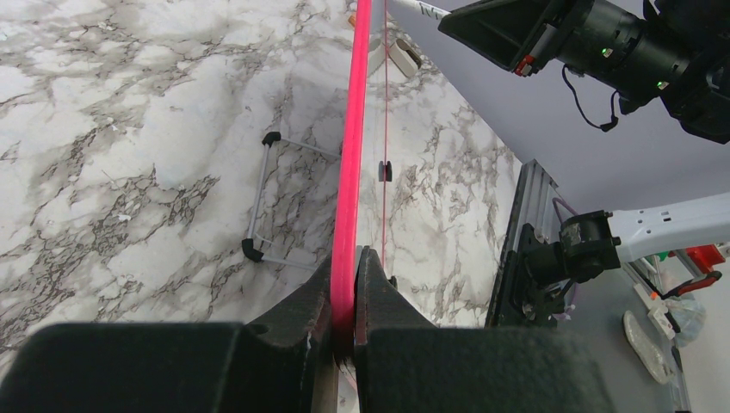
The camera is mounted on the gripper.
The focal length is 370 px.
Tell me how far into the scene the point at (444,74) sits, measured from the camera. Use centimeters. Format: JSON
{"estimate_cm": 81}
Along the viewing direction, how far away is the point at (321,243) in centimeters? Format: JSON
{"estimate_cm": 41}
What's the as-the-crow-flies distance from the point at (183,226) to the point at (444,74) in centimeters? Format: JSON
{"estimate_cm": 66}
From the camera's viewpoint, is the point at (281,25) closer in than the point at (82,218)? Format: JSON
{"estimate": false}
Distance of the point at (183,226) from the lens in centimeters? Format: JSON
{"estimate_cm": 33}
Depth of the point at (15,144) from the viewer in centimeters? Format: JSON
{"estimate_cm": 28}
